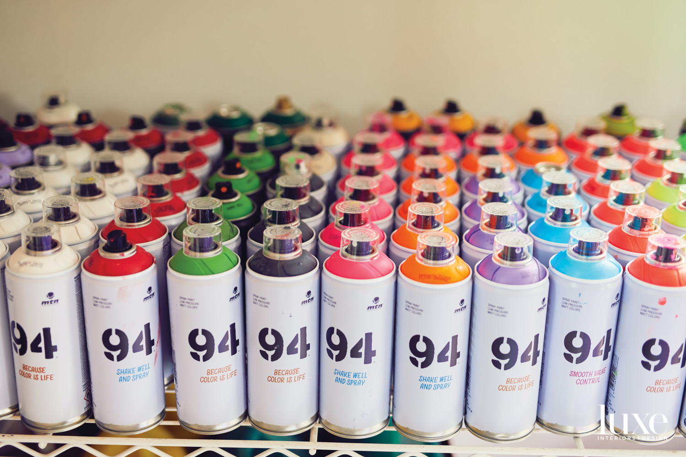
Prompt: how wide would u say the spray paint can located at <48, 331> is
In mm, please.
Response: 65

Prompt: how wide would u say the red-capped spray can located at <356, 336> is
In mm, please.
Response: 63

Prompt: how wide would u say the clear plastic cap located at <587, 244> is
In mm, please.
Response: 33

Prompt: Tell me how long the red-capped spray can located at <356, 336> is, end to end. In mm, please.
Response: 188

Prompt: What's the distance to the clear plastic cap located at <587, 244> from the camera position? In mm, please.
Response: 887

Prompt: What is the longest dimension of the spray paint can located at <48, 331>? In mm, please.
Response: 189

